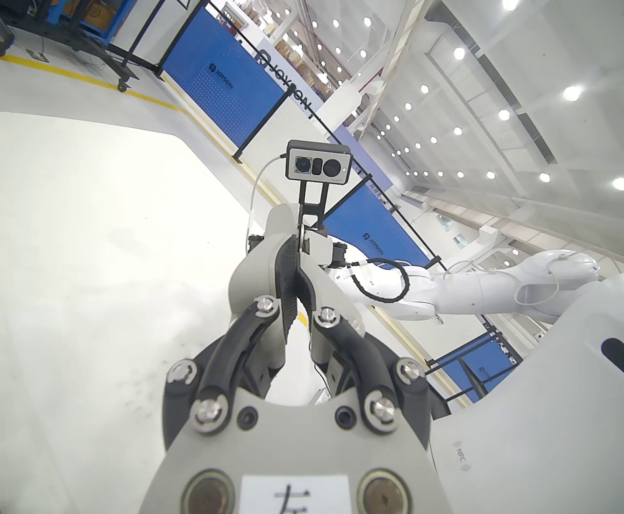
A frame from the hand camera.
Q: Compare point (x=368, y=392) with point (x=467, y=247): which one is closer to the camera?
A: point (x=368, y=392)
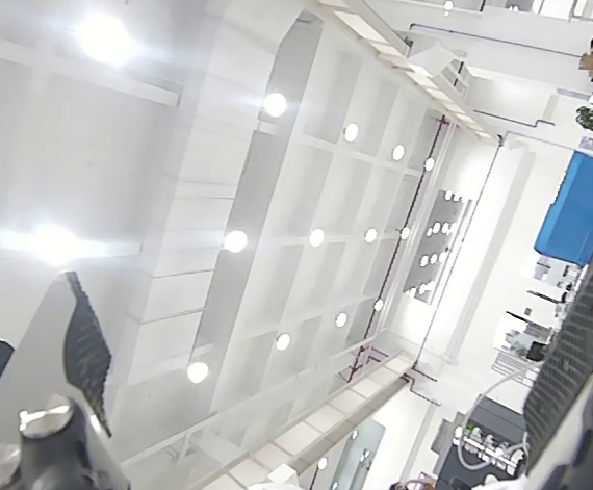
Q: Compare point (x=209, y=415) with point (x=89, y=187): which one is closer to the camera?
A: point (x=89, y=187)
